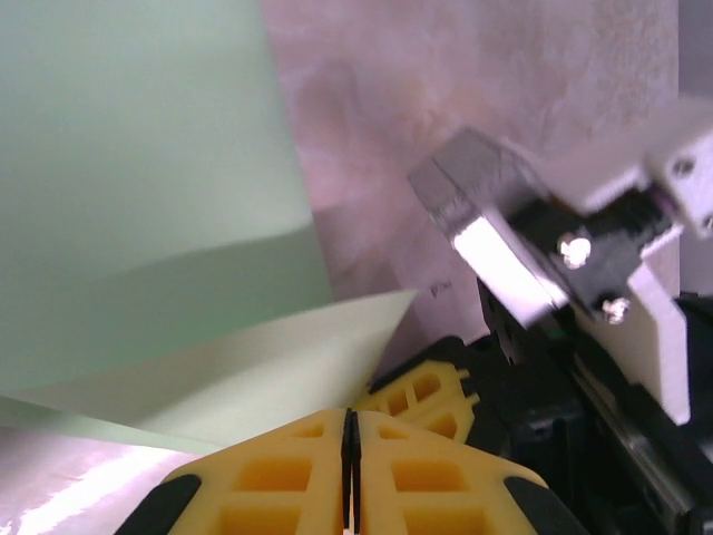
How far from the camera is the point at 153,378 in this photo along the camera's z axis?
114 mm

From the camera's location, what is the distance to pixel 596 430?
4.58 inches

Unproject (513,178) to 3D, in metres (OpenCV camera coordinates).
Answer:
(0.033, -0.018, 0.087)

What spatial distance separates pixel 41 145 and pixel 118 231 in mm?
24

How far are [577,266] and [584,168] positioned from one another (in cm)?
2.0

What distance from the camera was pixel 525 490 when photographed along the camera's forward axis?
0.06 meters

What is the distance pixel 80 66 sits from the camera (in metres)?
0.10

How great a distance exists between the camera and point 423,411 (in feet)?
0.45

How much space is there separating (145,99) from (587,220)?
10.5cm

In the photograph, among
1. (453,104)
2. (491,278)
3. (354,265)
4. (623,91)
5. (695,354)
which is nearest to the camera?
(491,278)

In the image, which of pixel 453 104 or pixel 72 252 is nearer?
pixel 72 252

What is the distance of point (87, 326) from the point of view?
10.3 centimetres

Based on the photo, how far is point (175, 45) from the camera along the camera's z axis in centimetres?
11.2

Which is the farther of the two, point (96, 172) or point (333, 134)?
point (333, 134)

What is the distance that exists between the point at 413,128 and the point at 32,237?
0.14 meters

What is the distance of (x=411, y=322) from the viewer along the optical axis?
18.3cm

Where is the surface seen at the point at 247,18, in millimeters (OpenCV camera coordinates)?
(-29, -73, 125)

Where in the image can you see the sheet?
(134,167)
